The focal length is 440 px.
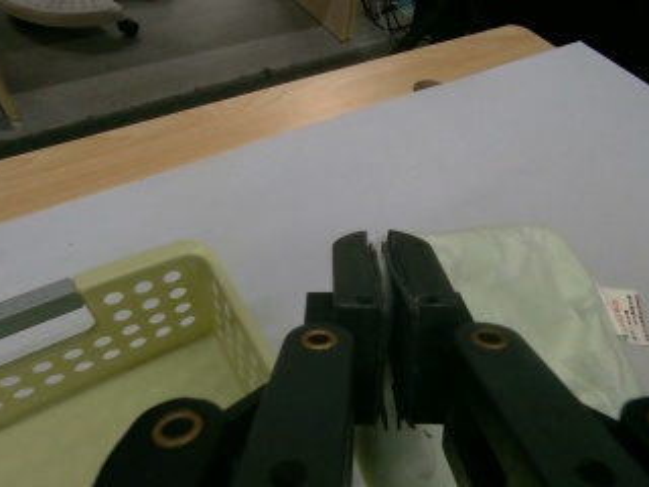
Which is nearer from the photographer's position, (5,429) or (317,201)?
(5,429)

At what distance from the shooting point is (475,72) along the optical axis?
55.3 centimetres

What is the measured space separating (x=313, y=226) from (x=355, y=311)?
274 millimetres

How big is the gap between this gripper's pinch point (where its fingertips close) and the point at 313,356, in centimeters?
4.8

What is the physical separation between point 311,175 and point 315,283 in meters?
0.110

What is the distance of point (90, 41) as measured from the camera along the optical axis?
1.497 m

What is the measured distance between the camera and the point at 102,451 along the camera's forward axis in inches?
9.49

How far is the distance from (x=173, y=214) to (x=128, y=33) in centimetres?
148.0

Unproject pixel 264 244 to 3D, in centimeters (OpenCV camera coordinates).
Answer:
(-4.5, 0.1, 33.7)

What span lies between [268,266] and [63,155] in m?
0.228

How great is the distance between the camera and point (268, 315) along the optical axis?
30.2 centimetres

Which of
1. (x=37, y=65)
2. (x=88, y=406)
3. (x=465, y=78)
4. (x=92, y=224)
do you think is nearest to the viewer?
(x=88, y=406)

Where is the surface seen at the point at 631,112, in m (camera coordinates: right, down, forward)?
(0.354, -0.151, 0.497)

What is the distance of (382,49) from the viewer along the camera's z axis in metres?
1.651

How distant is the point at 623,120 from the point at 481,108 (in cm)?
16.8

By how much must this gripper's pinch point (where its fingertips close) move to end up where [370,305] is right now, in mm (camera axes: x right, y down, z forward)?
(-3, 4, -33)

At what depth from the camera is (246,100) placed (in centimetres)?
47.3

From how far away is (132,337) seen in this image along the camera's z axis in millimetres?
252

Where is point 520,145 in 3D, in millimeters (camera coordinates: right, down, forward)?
(198, -100, 441)

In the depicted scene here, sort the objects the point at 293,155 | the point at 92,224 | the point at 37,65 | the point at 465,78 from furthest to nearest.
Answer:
1. the point at 37,65
2. the point at 465,78
3. the point at 293,155
4. the point at 92,224

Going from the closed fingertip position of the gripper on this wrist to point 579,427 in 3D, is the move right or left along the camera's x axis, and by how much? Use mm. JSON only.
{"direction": "right", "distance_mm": 20}

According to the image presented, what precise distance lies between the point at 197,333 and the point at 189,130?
9.16 inches

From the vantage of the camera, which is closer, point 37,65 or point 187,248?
point 187,248

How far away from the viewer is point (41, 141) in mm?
1198

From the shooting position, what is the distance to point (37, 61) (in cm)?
140.4

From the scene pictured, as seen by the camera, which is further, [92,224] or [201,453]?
[92,224]

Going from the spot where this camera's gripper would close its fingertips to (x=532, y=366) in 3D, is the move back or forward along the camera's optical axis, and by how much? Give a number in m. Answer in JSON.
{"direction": "back", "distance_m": 0.048}
